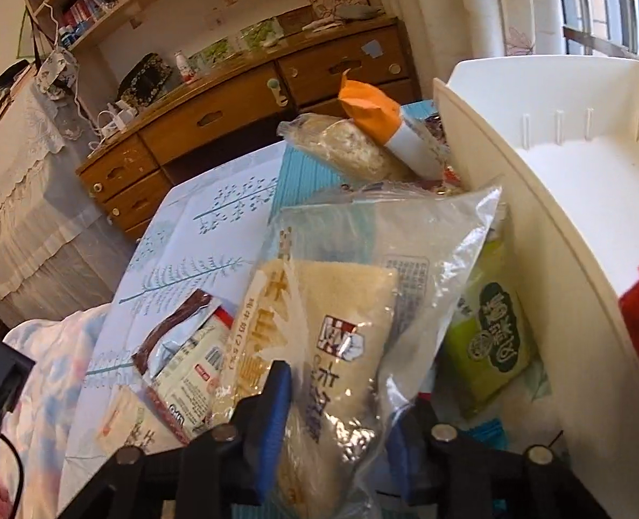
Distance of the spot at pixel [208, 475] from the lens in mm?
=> approximately 61 millimeters
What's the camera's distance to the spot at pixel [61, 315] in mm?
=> approximately 1344 millimeters
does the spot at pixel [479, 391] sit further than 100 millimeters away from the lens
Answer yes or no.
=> yes
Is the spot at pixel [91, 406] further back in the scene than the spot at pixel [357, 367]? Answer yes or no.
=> yes
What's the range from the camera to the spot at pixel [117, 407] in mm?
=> approximately 195 millimeters
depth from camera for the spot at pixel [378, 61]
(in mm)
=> approximately 772 millimeters
